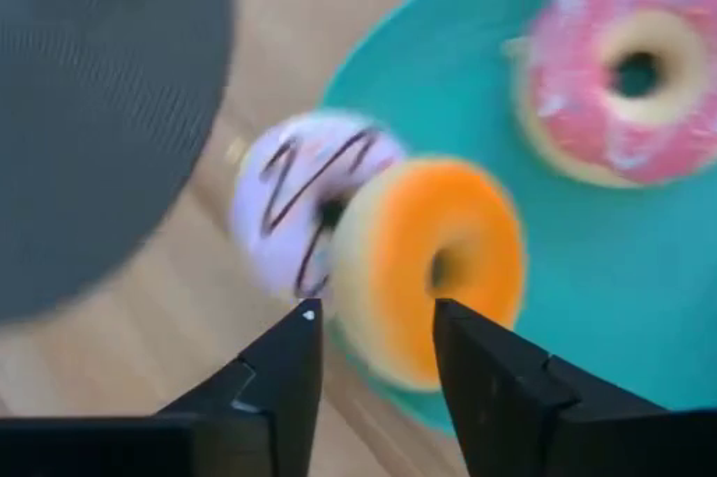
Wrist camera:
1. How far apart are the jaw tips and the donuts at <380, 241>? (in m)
0.029
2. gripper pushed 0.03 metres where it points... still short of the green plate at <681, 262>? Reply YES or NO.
YES
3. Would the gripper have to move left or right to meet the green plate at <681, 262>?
right
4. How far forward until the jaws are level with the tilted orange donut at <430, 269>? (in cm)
3.6
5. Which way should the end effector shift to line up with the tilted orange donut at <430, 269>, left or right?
right
